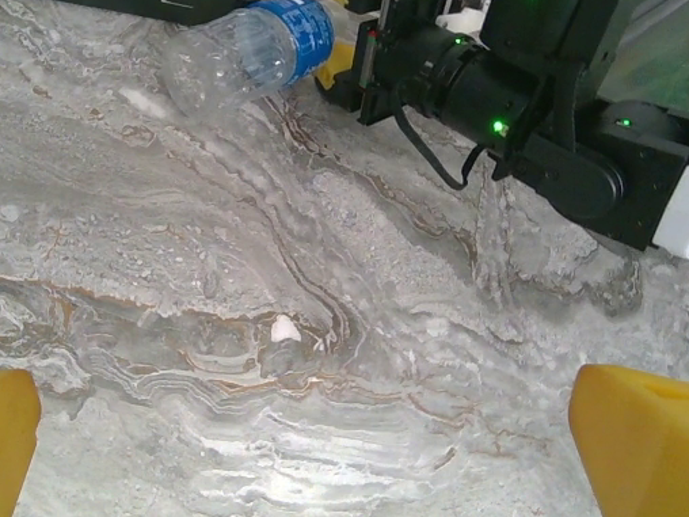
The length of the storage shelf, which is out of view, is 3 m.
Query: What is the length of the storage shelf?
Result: 3 m
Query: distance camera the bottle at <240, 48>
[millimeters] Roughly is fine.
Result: 342
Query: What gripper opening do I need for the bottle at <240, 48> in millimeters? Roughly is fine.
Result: 58
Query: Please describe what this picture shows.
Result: The picture shows a grey, marble-patterned surface with a clear bottle bearing a blue label, a black robotic arm with green lights, and the yellow fingers of a gripper at the lower edges.
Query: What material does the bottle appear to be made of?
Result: Clear plastic
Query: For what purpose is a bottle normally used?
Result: A bottle is normally used to hold liquids, such as drinking water.
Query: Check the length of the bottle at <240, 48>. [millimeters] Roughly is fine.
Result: 126
